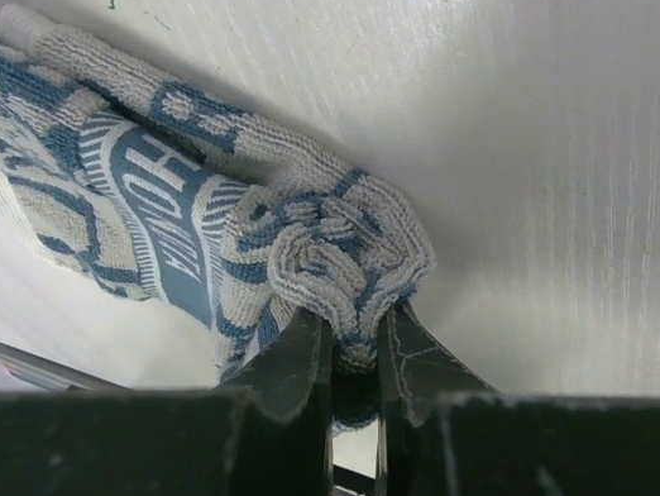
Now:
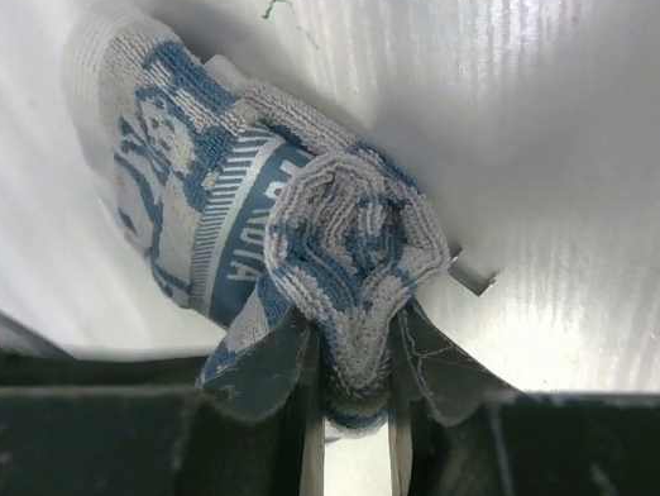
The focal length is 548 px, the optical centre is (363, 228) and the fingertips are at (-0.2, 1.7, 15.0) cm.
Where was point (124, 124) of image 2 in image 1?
out of view
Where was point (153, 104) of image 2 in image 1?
[0, 115]
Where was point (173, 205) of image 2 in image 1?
[93, 201]
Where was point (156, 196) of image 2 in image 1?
[75, 195]
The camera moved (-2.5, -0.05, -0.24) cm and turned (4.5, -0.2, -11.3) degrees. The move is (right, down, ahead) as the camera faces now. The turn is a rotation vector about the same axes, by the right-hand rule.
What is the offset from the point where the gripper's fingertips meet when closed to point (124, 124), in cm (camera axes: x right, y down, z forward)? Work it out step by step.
Match in image 1: out of view, so can't triangulate
Depth by eye ≈ 16.0 cm
Right of the camera = (x - centre x) × depth / focal length = (124 - 363) × 16.0 / 548 = -7.0 cm
Down from the camera = (y - centre y) × depth / focal length = (124 - 228) × 16.0 / 548 = -3.0 cm
Offset = (right, down, depth) - fingertips = (-7.0, -3.0, 16.0) - (-0.2, 1.7, 15.0) = (-6.8, -4.7, 1.0) cm
Would the fingertips close on that exact spot? no
